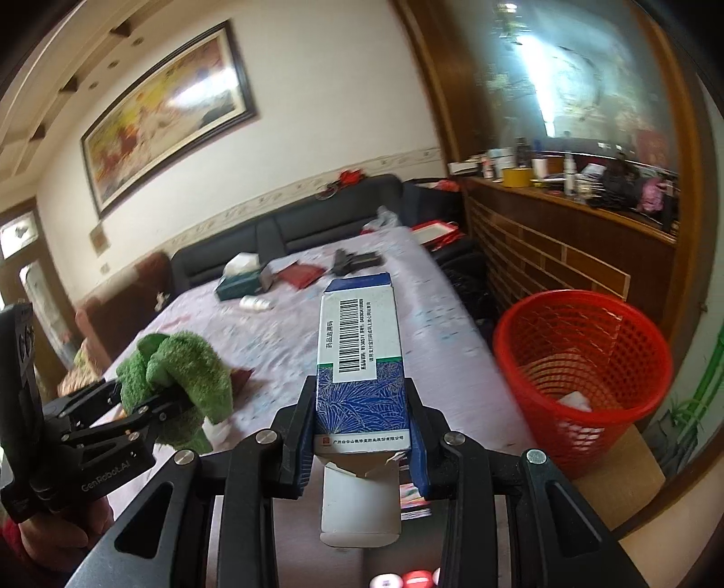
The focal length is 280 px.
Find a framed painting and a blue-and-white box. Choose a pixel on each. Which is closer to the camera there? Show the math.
Framed painting: pixel (194, 106), depth ≈ 137.0 cm
Blue-and-white box: pixel (360, 374), depth ≈ 10.2 cm
Comparison: 10.2 < 137.0
Closer: blue-and-white box
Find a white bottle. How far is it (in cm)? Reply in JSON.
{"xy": [569, 166], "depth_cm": 43.9}
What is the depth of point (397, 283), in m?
0.50
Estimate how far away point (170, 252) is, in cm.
195.0
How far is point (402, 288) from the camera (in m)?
0.48
